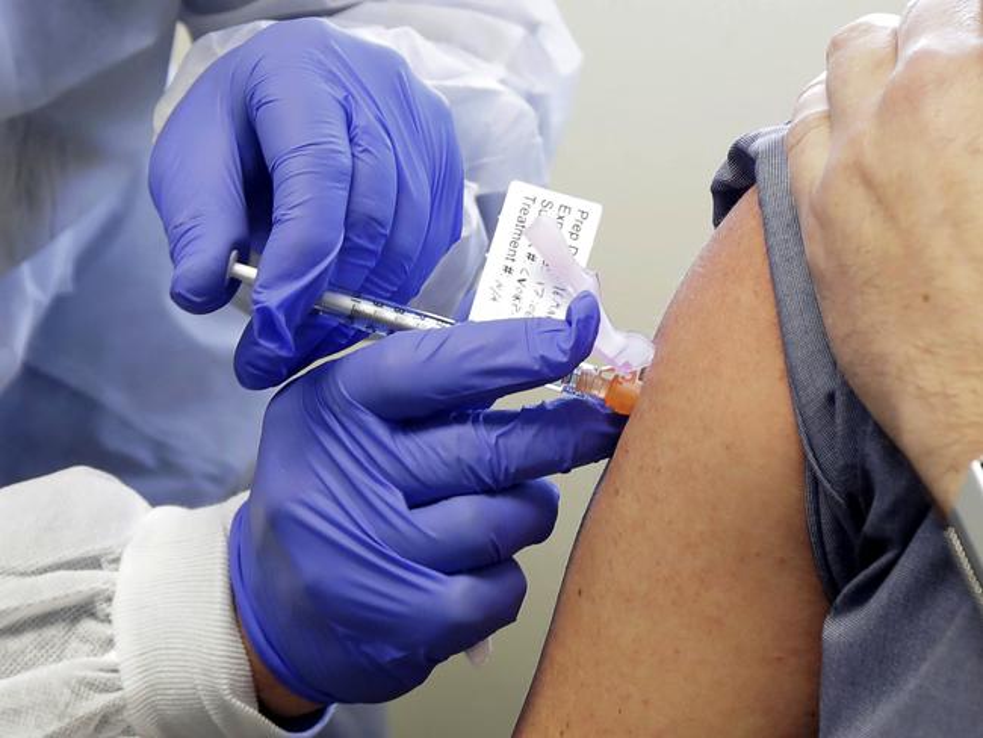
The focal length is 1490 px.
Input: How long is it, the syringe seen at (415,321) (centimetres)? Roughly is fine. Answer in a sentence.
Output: The estimate for the length of the syringe seen at (415,321) is 14 cm.
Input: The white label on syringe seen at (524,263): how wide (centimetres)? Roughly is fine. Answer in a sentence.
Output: For the white label on syringe seen at (524,263), the width is 3 cm.
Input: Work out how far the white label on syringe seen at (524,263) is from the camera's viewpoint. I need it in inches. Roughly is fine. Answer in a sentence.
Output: The depth of the white label on syringe seen at (524,263) is 19 in.
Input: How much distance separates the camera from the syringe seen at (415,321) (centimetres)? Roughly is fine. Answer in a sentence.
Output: The syringe seen at (415,321) is at a depth of 51 cm.
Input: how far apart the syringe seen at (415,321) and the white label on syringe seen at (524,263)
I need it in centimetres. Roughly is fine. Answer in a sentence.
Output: The segment joining the syringe seen at (415,321) and the white label on syringe seen at (524,263) has a length of 5 cm.
